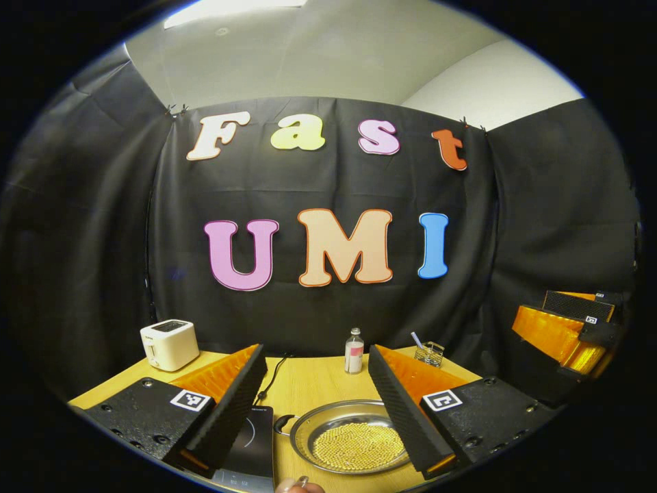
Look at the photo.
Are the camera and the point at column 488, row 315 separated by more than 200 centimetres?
No

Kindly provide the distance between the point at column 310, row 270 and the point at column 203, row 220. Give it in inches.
18.7 inches

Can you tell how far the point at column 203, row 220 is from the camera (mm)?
753 millimetres

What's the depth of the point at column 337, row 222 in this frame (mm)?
770 millimetres

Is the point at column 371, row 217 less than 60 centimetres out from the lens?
No

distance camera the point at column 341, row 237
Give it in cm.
76.8 centimetres

